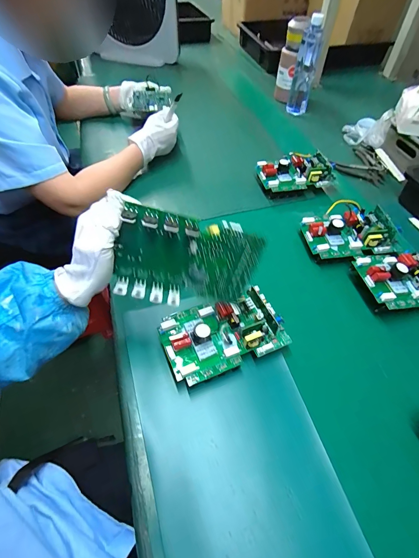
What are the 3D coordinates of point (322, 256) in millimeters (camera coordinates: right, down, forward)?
(212, -40, 546)

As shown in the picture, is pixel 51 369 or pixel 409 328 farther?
pixel 51 369

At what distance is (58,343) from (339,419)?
1.776 ft

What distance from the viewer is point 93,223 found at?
1.037ft

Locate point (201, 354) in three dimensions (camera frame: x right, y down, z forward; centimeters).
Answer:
(-1.1, 10.9, 41.1)

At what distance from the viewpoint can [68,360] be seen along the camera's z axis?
1.151 m

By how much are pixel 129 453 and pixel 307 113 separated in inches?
43.67

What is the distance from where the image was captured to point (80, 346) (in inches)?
45.42

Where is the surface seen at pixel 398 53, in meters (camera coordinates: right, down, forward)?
(0.725, -0.858, 1.160)

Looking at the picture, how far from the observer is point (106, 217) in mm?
310

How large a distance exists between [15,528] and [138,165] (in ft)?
2.169

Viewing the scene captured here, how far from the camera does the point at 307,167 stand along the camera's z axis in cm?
69.6

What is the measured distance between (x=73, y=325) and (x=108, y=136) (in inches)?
27.68

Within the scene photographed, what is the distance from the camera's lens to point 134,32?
114.9 centimetres

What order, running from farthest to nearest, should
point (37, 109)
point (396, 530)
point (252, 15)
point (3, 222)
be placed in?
point (252, 15) → point (3, 222) → point (37, 109) → point (396, 530)

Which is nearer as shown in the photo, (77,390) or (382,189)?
(382,189)

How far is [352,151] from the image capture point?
86.6cm

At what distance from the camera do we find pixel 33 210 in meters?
0.738

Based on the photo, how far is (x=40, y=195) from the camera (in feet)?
1.973

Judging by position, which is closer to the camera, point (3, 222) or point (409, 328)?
point (409, 328)

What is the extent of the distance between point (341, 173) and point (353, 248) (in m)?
0.318

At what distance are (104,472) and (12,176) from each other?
537mm

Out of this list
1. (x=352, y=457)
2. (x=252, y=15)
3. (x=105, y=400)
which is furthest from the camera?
(x=252, y=15)
